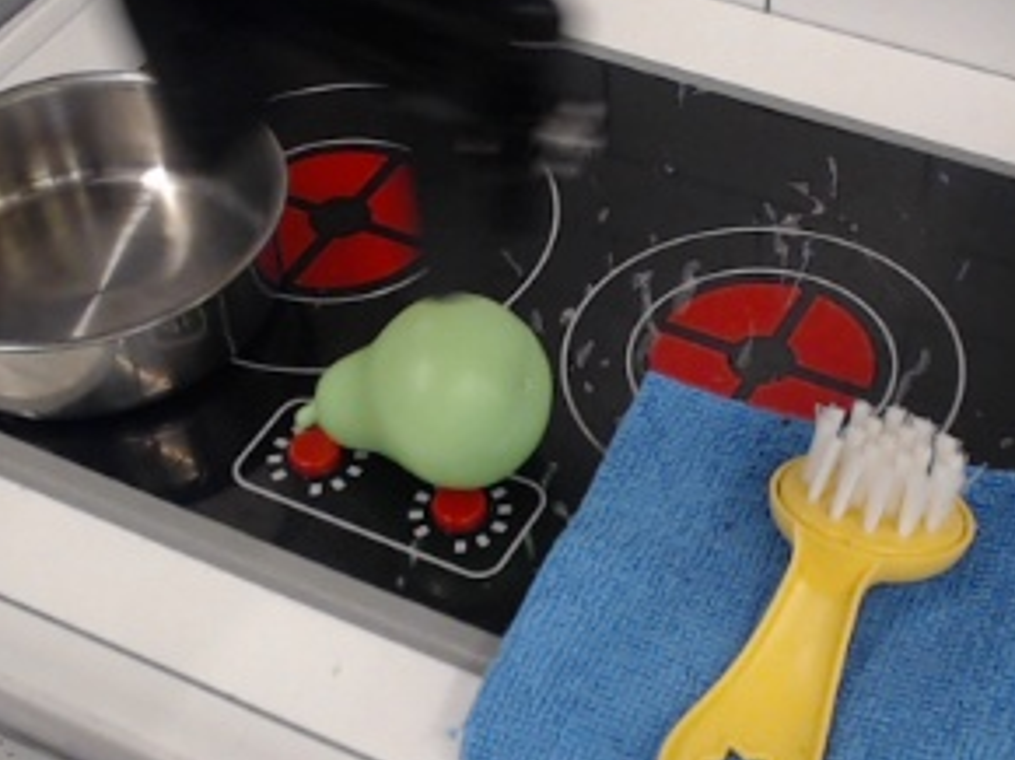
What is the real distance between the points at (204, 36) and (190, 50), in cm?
0.4
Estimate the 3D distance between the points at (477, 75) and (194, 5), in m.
0.069
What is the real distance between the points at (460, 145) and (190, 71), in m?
0.071
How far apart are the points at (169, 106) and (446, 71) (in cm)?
7.3
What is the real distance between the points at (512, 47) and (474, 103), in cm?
1.2
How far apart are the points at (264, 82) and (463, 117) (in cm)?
8.1
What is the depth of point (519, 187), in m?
0.383
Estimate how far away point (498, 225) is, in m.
0.391
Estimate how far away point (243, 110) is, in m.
0.410
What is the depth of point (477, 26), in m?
0.335
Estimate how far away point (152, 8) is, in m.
0.375
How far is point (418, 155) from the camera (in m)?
0.353
